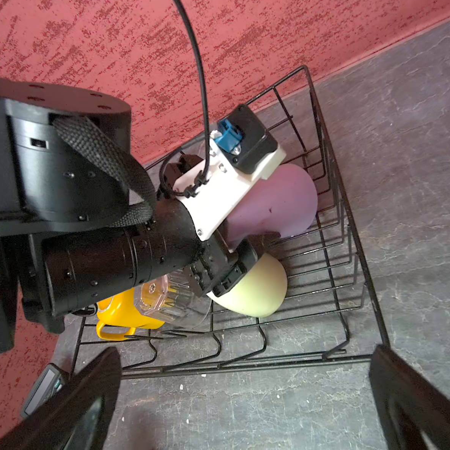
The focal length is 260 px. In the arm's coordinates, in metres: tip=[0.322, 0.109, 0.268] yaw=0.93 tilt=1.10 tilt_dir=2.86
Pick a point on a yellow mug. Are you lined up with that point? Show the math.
Yellow mug: at (118, 313)
Spot straight below the gripper: (375, 373)
Offset right in the image ≈ -0.314 m
Offset up in the image ≈ 0.070 m
Image right, in the arm's axes = (cos(yaw), sin(yaw)) = (cos(0.93), sin(0.93)) = (0.598, 0.802)
Image up, in the arm's axes = (-sin(yaw), cos(yaw)) = (-0.802, 0.598)
Move = offset right × image right + offset up × image up = -0.314 × (0.598, 0.802) + 0.070 × (-0.802, 0.598) = (-0.244, -0.210) m
Target = tip + move = (0.322, 0.109) + (-0.244, -0.210) = (0.078, -0.101) m
Distance to move = √((-0.244)² + (-0.210)²) = 0.322 m
Lined up (within 0.02 m)? 0.322 ≥ 0.02, so no
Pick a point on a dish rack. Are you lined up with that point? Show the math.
Dish rack: at (305, 335)
Spot straight below the gripper: (375, 373)
Offset right in the image ≈ -0.074 m
Offset up in the image ≈ 0.041 m
Image right, in the arm's axes = (cos(yaw), sin(yaw)) = (cos(0.93), sin(0.93)) = (0.598, 0.802)
Image up, in the arm's axes = (-sin(yaw), cos(yaw)) = (-0.802, 0.598)
Move = offset right × image right + offset up × image up = -0.074 × (0.598, 0.802) + 0.041 × (-0.802, 0.598) = (-0.077, -0.035) m
Target = tip + move = (0.322, 0.109) + (-0.077, -0.035) = (0.245, 0.074) m
Distance to move = √((-0.077)² + (-0.035)²) = 0.085 m
Lined up (within 0.02 m)? 0.085 ≥ 0.02, so no
